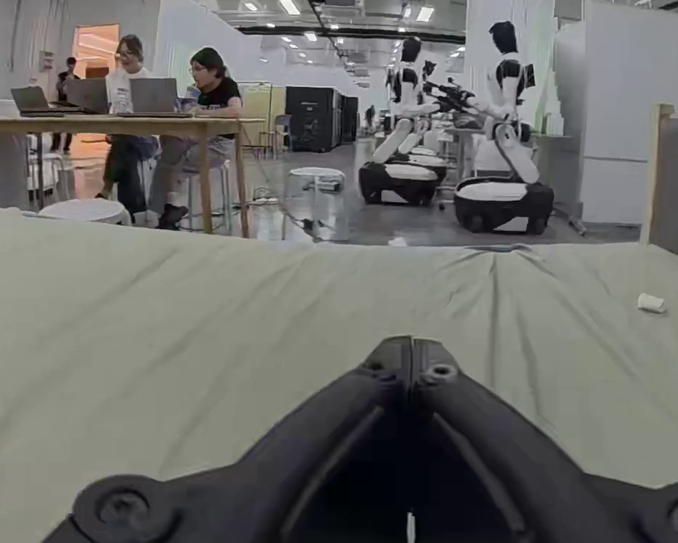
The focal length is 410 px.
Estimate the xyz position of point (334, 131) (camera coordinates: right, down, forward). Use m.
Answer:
(-0.137, -2.729, 7.830)

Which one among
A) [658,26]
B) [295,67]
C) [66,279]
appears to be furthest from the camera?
[295,67]

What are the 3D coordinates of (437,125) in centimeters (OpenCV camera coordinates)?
(95.7, -142.9, 379.1)

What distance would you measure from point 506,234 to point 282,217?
5.535 ft

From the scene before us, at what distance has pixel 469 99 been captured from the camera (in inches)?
94.72

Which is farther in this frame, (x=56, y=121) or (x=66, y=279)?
(x=56, y=121)

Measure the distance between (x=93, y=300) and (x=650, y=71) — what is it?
339.1 cm

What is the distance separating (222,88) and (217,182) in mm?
717

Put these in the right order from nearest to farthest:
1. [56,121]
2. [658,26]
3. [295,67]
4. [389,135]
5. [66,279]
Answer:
[66,279]
[56,121]
[658,26]
[389,135]
[295,67]

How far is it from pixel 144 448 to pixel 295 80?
8823 millimetres

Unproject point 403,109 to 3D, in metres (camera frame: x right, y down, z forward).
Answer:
(0.534, -1.385, 3.313)

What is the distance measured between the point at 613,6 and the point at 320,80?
22.148 ft

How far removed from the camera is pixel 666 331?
480 millimetres

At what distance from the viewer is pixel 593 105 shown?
236.7 cm

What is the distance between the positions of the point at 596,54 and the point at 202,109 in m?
2.704

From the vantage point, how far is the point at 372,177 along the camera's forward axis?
3519 millimetres

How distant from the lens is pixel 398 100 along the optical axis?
133.13 inches

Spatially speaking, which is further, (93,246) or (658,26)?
(658,26)

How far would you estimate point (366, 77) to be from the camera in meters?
7.928

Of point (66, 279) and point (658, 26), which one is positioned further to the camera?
point (658, 26)

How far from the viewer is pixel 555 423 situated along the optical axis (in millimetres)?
366

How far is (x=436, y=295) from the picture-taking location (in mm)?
688

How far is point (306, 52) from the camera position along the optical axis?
26.002 ft
